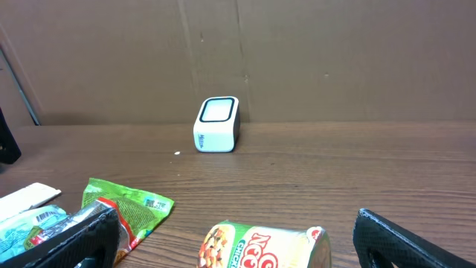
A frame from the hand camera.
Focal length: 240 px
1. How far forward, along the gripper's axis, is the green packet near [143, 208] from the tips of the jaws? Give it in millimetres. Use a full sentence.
In the gripper's forward direction, the gap from the tips to the green packet near [143, 208] measures 204 mm.
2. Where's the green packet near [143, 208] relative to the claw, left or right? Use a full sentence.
Measured against the claw, the green packet near [143, 208] lies left.
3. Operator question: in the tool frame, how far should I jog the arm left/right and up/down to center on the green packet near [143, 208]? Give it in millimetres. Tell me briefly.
It's 138 mm left and 177 mm down.
